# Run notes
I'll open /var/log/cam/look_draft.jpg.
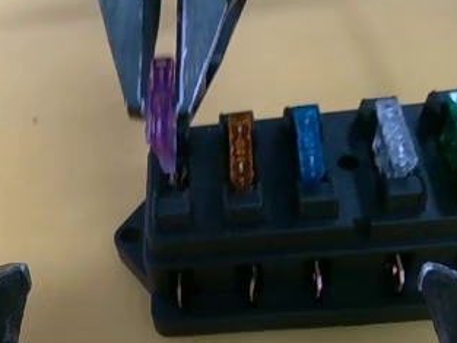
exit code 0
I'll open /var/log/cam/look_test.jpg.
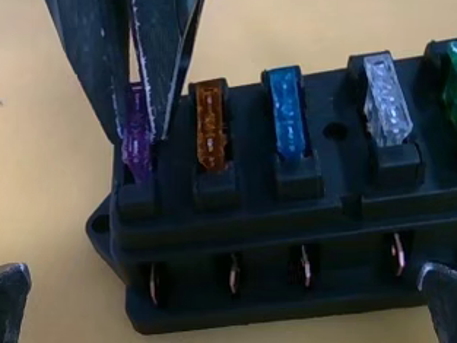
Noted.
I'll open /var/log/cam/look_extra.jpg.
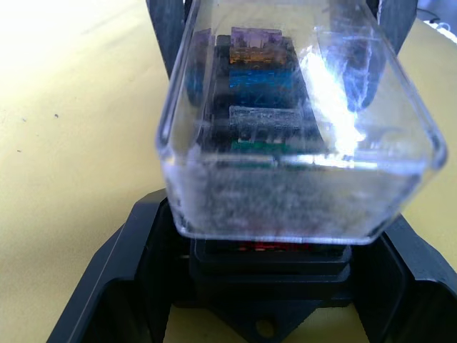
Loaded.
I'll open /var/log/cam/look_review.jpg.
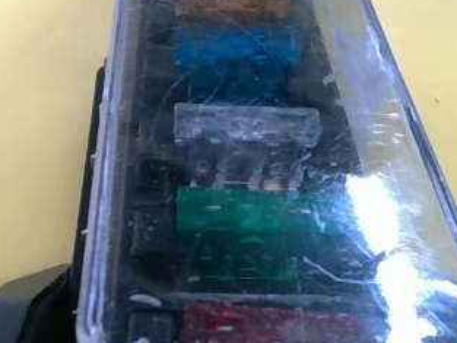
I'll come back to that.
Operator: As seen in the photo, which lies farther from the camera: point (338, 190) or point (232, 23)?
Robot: point (232, 23)
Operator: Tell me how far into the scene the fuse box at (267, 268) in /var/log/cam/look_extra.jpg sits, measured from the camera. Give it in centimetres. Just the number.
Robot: 6.6
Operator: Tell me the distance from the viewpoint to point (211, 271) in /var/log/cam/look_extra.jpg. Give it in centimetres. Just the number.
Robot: 6.6
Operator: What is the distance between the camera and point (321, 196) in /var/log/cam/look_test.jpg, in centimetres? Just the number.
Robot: 10.3
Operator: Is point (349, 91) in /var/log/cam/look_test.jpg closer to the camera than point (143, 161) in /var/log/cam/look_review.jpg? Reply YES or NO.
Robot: NO.
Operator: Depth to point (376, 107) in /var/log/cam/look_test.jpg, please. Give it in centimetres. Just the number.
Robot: 10.5
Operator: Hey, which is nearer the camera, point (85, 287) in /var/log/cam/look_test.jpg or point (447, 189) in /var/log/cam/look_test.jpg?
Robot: point (447, 189) in /var/log/cam/look_test.jpg
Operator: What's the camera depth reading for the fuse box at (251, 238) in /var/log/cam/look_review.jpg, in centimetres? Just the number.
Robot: 7.1
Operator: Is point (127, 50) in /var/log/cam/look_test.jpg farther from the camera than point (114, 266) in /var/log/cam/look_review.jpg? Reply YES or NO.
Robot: YES.
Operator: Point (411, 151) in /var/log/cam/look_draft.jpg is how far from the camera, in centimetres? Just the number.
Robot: 12.2
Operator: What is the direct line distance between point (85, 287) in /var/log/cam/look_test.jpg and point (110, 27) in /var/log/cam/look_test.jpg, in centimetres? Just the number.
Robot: 5.9
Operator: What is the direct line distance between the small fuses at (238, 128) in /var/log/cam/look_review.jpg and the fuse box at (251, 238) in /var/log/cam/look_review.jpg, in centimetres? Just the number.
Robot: 2.0
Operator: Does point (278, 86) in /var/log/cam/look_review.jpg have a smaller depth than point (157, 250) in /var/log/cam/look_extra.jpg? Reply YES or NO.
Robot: NO.
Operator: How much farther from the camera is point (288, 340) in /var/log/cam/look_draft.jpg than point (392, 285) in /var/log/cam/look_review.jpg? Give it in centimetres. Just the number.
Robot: 6.6
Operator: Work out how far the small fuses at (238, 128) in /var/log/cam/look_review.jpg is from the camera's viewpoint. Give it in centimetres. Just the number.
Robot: 8.5
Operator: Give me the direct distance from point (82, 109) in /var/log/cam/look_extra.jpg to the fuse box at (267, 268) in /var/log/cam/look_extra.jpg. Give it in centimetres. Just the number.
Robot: 12.6
